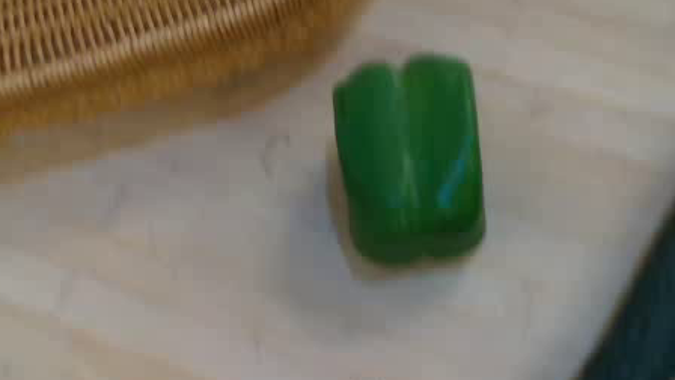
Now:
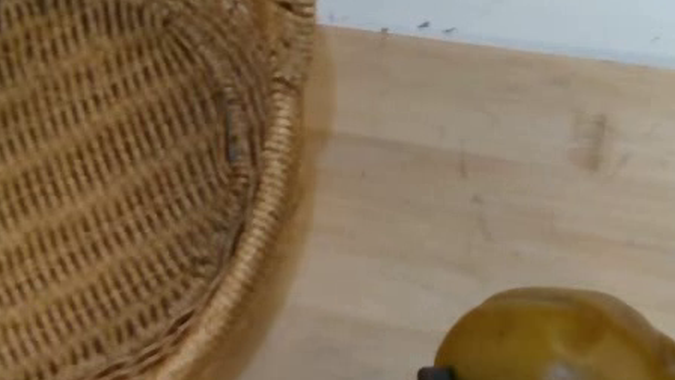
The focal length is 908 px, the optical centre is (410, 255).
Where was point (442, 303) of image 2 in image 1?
[476, 44]
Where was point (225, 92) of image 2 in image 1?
out of view
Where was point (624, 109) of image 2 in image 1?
out of view
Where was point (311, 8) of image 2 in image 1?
out of view
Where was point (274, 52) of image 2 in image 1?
out of view
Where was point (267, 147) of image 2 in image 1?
out of view
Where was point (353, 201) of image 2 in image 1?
out of view
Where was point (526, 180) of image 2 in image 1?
out of view
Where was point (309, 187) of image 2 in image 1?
out of view
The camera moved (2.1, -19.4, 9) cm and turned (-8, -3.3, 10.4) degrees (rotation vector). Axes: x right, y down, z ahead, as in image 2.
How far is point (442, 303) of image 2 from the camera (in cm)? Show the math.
In image 1: (476, 44)
Lens distortion: small
Corrected for the turn = (476, 44) rotated by (8, 3.3, -10.4) degrees = (480, -110)
Parallax in y = -110 - 303 = -413 px
Pixels from centre = -110 - 255 = -365 px
Depth = (focal length * move down - pixels from centre * move ahead) / parallax = (908 * (-19.4) - (-365) * 9) / (-413) = (-17615.2 - (-3285)) / (-413) = -14330.2 / (-413) = 34.7 cm
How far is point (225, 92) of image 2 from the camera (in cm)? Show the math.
In image 1: out of view, so can't triangulate
Depth by eye ≈ 37.5 cm
